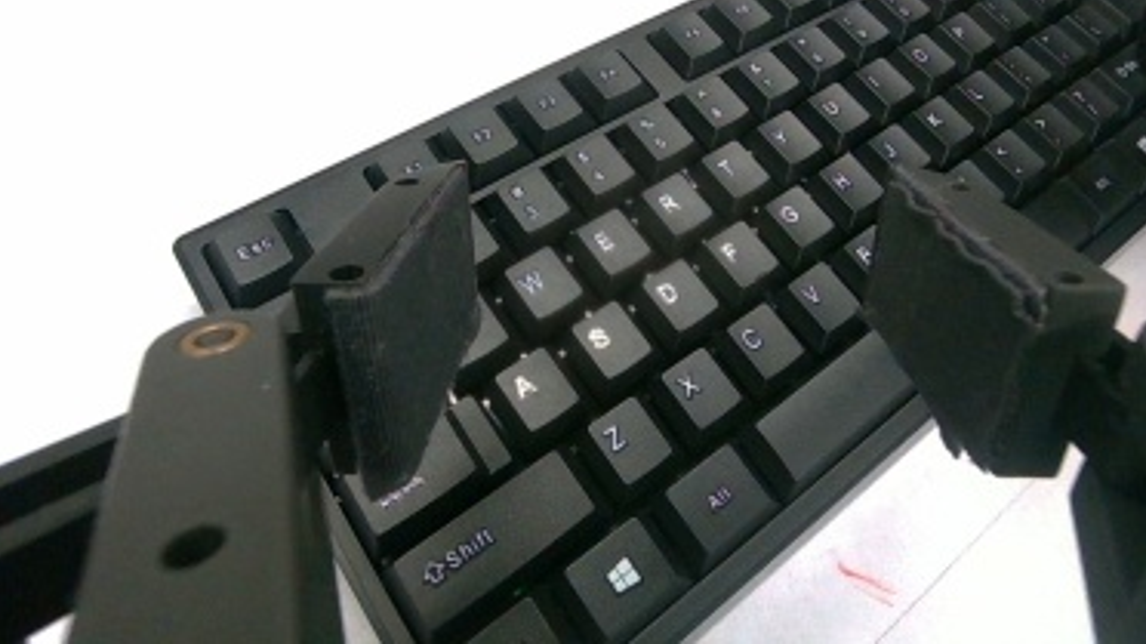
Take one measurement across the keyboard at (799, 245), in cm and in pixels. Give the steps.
Physical size ≈ 13.2 cm
Edges: (688, 3), (896, 454)
Size in pixels = √((896 − 688)² + (454 − 3)²) = 497 px
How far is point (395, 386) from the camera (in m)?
0.080
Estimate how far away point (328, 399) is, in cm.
7.6
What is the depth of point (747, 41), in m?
0.189
